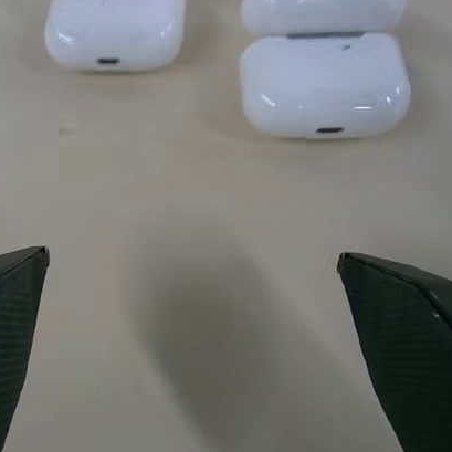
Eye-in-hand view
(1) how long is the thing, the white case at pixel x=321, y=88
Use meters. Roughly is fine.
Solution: Approximately 0.05 m.
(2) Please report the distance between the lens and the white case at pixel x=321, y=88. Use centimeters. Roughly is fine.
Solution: Approximately 14 cm.
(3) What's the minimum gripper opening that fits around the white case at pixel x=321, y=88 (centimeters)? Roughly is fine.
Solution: Approximately 3 cm.
